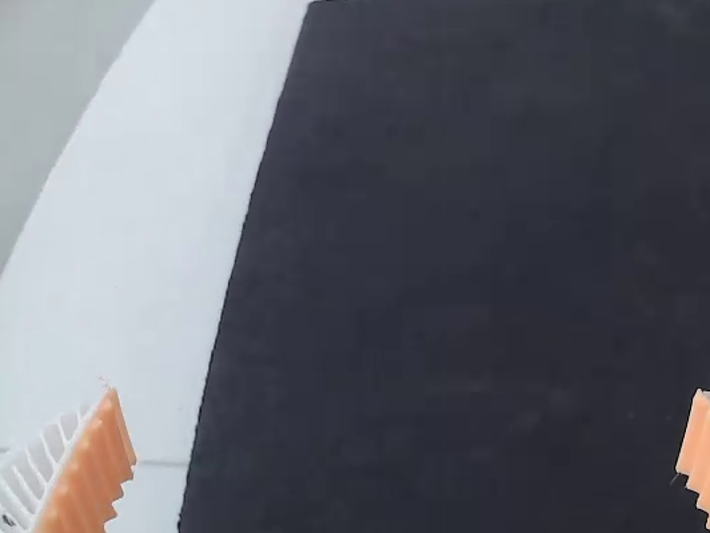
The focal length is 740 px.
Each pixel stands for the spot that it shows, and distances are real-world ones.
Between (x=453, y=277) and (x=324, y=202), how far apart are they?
139 millimetres

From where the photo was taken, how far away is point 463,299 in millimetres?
522

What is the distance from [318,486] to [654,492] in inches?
8.19

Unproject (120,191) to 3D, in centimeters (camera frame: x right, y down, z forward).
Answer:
(-23.4, -7.5, 69.3)

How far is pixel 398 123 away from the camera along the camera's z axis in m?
0.68

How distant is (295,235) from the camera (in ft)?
1.95

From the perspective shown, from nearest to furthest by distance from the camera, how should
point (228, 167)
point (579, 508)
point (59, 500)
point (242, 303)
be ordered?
1. point (59, 500)
2. point (579, 508)
3. point (242, 303)
4. point (228, 167)

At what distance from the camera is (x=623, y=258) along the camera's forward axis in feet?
1.73

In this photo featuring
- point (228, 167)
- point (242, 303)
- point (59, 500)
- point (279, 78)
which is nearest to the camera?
point (59, 500)

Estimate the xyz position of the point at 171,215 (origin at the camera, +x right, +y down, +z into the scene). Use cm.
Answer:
(-16.9, -4.7, 65.3)

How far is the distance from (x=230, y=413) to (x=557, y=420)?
21.7 centimetres

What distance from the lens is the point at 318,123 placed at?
27.40 inches

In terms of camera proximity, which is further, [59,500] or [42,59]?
[42,59]

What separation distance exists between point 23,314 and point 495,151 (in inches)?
17.69

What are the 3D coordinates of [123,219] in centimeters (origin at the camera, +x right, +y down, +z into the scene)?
(-22.0, -4.5, 66.1)

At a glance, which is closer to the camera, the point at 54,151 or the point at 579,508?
the point at 579,508

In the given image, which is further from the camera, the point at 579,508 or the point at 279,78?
the point at 279,78

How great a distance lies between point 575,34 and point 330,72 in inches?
10.84

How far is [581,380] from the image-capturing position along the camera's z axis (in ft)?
1.51

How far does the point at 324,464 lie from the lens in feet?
1.48

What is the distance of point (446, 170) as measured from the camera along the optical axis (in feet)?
2.04

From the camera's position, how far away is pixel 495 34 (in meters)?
0.77

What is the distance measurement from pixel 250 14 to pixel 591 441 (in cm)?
70.8
